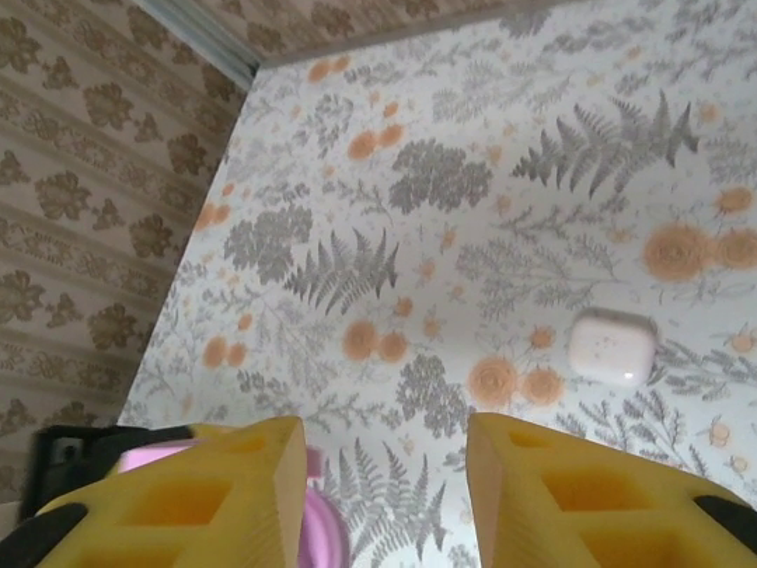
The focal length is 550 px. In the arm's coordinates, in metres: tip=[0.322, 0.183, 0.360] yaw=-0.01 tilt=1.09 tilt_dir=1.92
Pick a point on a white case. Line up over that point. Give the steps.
White case: at (613, 347)
Spot straight below the gripper: (694, 520)
Gap right in the picture ≈ -0.019 m
Gap up in the picture ≈ 0.110 m
Picture right, in the arm's axes = (cos(yaw), sin(yaw)) = (cos(-0.01), sin(-0.01)) = (1.000, -0.010)
Picture up, in the arm's axes = (-sin(yaw), cos(yaw)) = (0.010, 1.000)
Move = gap right * picture right + gap up * picture up = -0.019 * (1.000, -0.010) + 0.110 * (0.010, 1.000) = (-0.018, 0.110) m
New position = tip + move = (0.322, 0.183) + (-0.018, 0.110) = (0.304, 0.293) m
Length of the move = sqrt((-0.018)^2 + 0.110^2) = 0.111 m
Lined up before moving (within 0.02 m)? 0.111 >= 0.02, so no
